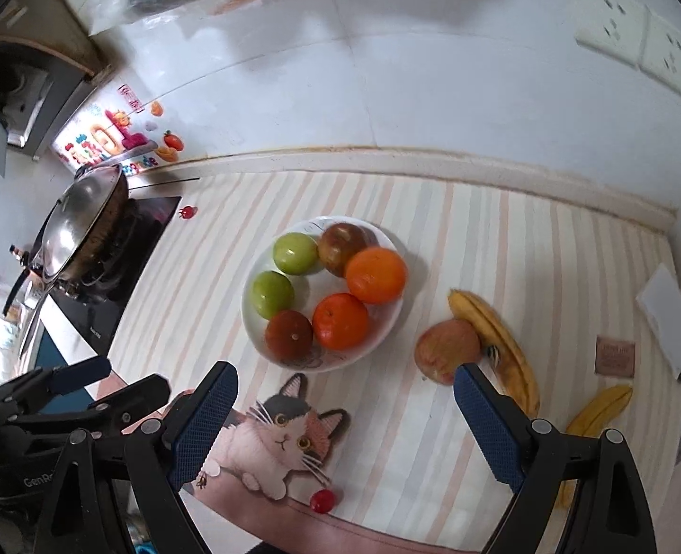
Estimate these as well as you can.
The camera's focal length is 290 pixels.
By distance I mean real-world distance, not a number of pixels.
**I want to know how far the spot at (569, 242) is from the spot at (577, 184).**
~3.6 inches

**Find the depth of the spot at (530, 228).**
~13.4 inches

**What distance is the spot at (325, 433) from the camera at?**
~11.5 inches

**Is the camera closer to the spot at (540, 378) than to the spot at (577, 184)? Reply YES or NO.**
YES

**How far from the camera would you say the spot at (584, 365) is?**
~9.5 inches

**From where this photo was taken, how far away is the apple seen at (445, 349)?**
~9.7 inches

